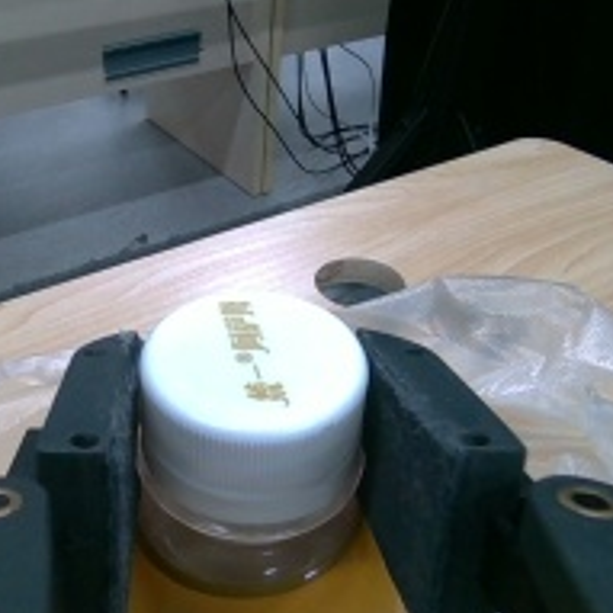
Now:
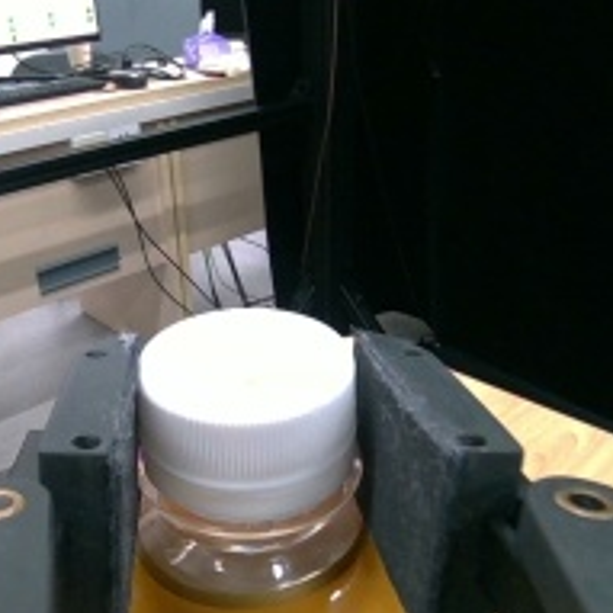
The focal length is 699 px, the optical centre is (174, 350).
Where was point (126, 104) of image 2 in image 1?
out of view
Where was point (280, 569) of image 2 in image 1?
moved
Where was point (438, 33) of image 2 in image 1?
out of view
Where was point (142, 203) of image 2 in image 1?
out of view
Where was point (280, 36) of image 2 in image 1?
out of view
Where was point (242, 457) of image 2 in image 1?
moved
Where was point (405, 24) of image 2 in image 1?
out of view
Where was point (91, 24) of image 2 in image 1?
out of view
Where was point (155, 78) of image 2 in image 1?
out of view
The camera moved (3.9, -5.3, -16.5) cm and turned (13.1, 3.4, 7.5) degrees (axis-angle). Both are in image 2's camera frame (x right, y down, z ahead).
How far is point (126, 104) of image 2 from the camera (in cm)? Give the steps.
In image 1: out of view, so can't triangulate
Depth ≈ 151.7 cm
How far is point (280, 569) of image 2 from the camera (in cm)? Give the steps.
In image 1: it moved, so can't triangulate
Depth ≈ 8.2 cm
